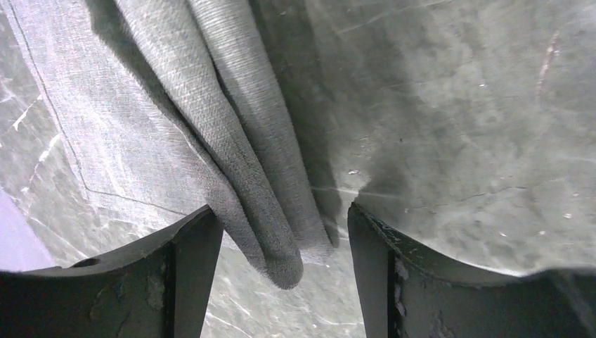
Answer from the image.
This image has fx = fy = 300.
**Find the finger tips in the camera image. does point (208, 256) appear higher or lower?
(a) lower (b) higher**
(a)

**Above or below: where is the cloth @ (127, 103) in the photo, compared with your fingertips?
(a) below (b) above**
(b)

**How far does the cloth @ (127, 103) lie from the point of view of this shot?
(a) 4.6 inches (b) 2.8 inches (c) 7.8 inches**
(c)

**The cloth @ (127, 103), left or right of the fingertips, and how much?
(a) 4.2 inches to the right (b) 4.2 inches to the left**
(b)

